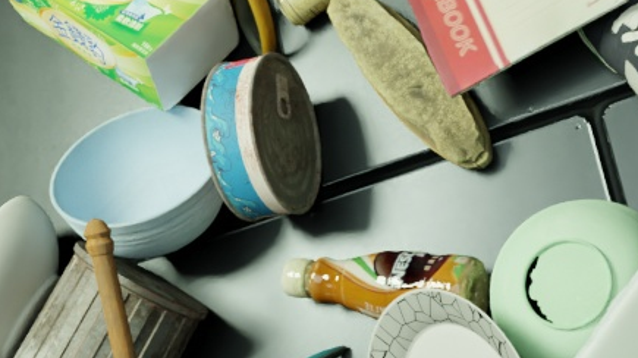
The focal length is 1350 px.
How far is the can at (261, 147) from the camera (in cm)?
107.8
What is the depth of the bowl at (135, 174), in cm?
112.8
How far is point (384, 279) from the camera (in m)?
1.033
